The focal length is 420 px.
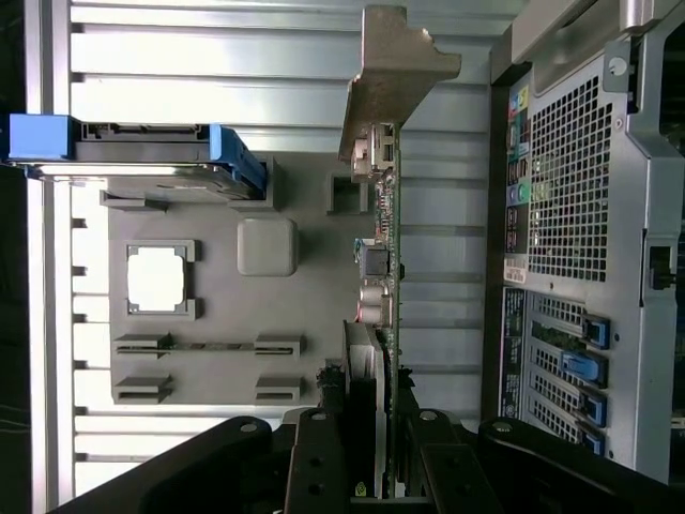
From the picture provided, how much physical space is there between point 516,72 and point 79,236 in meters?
0.371

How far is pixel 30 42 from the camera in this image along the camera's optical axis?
1.129 feet

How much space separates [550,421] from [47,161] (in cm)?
34.6

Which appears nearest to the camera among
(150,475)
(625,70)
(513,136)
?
(150,475)

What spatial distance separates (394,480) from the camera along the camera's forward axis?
0.398 feet

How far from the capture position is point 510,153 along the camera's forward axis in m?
0.330

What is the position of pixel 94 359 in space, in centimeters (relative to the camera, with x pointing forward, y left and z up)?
(35.6, 21.1, -8.3)

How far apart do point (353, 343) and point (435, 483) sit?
0.060m

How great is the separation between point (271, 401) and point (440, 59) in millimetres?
288

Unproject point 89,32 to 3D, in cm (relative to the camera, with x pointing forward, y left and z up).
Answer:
(34.5, 20.9, 19.0)

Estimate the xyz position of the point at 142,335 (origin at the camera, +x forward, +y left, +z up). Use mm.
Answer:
(338, 160, -59)

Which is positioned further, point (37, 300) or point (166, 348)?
point (37, 300)

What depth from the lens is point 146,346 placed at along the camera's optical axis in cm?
32.4

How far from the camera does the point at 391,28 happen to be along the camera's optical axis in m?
0.104

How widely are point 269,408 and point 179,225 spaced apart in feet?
0.562

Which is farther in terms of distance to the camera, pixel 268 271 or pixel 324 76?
pixel 324 76

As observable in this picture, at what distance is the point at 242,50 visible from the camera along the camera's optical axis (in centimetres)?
34.6

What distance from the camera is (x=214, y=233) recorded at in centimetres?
34.5

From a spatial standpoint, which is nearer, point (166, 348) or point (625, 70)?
point (625, 70)

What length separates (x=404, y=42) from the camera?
4.11 inches

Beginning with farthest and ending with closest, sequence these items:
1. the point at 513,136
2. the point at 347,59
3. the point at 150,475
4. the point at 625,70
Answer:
the point at 347,59 → the point at 513,136 → the point at 625,70 → the point at 150,475

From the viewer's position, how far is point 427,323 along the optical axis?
35.8cm

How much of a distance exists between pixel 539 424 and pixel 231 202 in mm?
287
